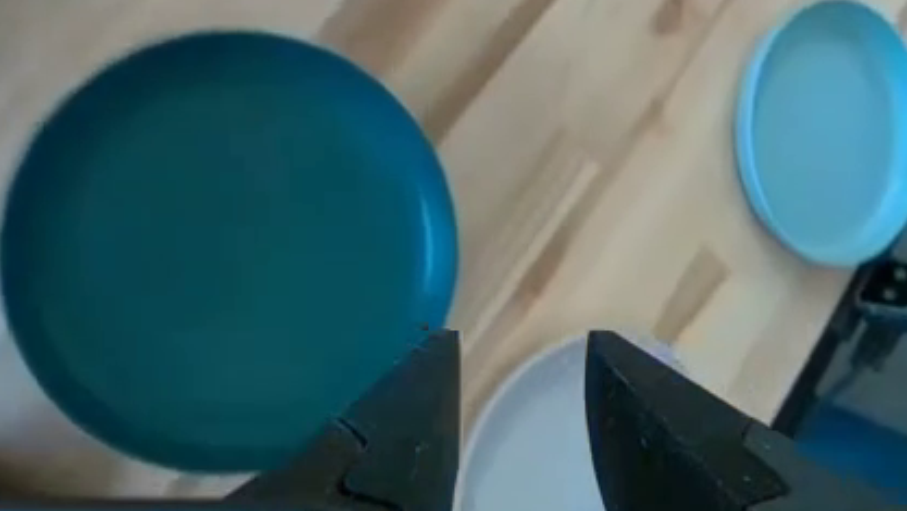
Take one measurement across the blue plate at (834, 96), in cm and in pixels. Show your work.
Actual size ≈ 18.7 cm
Edges: (831, 1), (831, 264)
Size in pixels = 264 − 1 = 263 px
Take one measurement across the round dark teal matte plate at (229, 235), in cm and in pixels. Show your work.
Actual size ≈ 19.8 cm
Edges: (46, 392), (389, 94)
Size in pixels = √((389 − 46)² + (392 − 94)²) = 454 px
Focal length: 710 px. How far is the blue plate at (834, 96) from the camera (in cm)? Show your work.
Depth = focal length × actual size / size in pixels = 710 × 18.7 / 263 = 50.5 cm
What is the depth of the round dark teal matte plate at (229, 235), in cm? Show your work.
Depth = focal length × actual size / size in pixels = 710 × 19.8 / 454 = 31.0 cm
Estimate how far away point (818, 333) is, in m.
0.522
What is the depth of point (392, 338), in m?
0.367
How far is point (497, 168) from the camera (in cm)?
40.1
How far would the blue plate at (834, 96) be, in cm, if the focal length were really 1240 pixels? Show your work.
Depth = focal length × actual size / size in pixels = 1240 × 18.7 / 263 = 88.2 cm
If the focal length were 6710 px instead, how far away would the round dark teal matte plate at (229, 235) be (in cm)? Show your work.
Depth = focal length × actual size / size in pixels = 6710 × 19.8 / 454 = 292.6 cm
